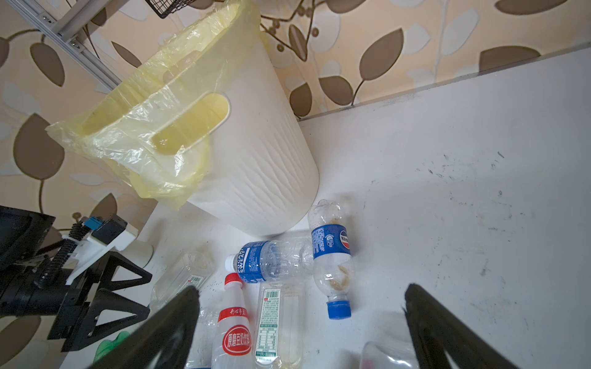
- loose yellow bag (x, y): <134, 127>
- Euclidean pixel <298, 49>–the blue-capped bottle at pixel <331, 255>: 0.425 m.
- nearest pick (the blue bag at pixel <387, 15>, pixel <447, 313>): No blue bag visible.
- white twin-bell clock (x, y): Not in this picture.
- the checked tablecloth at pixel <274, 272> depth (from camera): Not in view.
